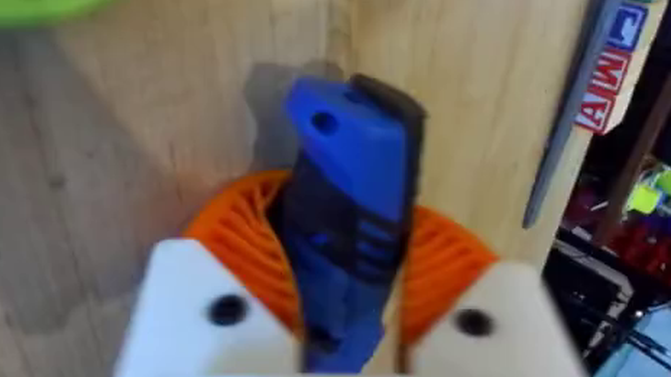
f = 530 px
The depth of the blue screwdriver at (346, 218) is 16.5 centimetres.
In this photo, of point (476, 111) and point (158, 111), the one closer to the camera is point (158, 111).
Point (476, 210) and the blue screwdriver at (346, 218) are 20.5 centimetres apart.
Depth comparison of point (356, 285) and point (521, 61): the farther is point (521, 61).
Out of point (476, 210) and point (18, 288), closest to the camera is point (18, 288).
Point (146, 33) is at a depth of 13.5 centimetres.
